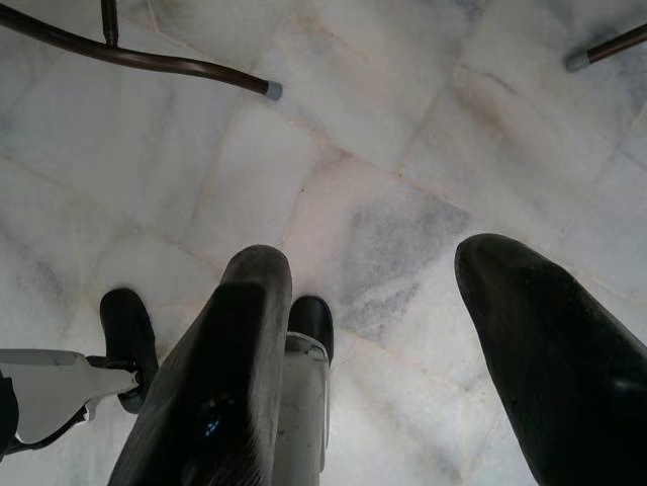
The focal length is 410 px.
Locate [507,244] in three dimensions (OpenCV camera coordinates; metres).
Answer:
(0.041, 0.002, 0.091)

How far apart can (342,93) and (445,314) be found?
37.8 centimetres

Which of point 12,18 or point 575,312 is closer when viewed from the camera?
point 575,312

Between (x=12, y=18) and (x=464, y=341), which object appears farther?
(x=464, y=341)

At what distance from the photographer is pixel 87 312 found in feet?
2.118

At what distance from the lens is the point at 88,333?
645 millimetres

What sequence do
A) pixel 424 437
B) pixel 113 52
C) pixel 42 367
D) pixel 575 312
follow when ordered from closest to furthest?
pixel 575 312, pixel 42 367, pixel 113 52, pixel 424 437

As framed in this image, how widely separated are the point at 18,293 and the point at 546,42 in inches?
36.59

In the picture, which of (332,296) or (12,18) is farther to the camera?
(332,296)

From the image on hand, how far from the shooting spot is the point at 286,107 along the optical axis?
640 mm

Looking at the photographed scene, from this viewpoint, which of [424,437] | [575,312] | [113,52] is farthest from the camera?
[424,437]

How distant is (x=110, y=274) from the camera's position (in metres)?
0.645

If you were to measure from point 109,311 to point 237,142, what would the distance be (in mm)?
326

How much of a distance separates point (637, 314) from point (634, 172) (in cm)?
21.8

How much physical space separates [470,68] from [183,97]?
0.456 m

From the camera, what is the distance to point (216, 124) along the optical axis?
644 mm

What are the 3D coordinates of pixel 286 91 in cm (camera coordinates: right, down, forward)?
(-5.9, -23.1, 64.1)

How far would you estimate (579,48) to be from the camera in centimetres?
62.4

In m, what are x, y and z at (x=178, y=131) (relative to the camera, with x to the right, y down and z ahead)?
(-0.233, -0.170, 0.647)

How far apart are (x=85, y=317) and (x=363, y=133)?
0.531m

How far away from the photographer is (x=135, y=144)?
2.128 ft

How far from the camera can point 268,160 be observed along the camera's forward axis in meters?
0.640

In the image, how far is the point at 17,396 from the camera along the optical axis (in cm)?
35.0
